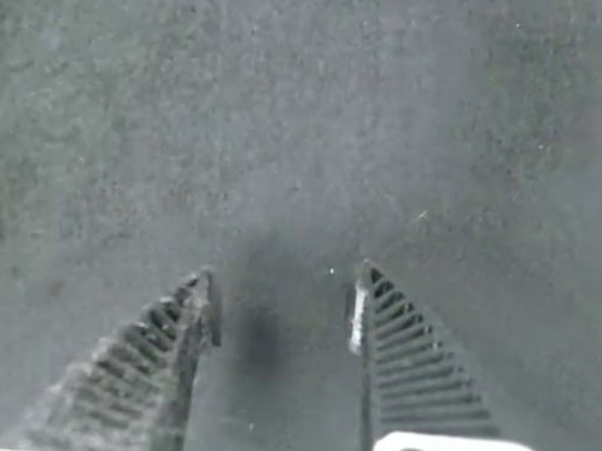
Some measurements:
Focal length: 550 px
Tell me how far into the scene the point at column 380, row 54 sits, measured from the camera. It's 5.8 inches away.
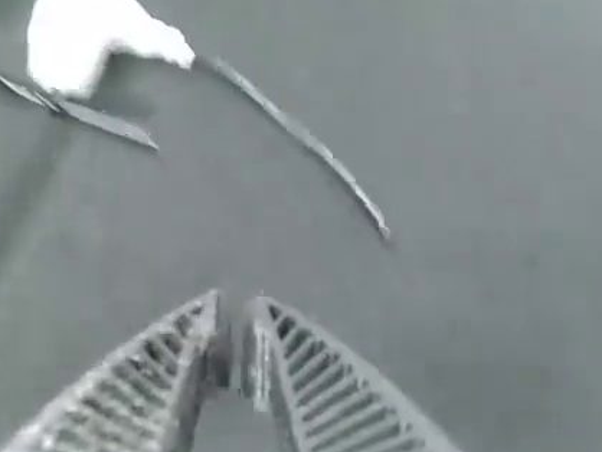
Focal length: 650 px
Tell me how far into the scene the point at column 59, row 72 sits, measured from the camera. It's 10.4 inches away.
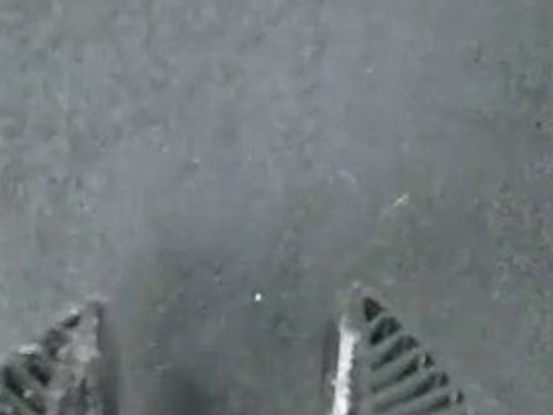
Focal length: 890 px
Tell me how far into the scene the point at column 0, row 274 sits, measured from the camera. It's 5.3 inches away.
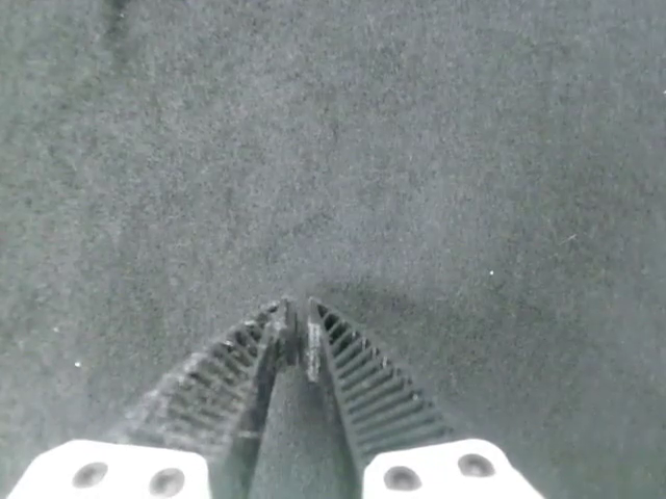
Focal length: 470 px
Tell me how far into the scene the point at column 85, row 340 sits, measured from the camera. It's 5.1 inches away.
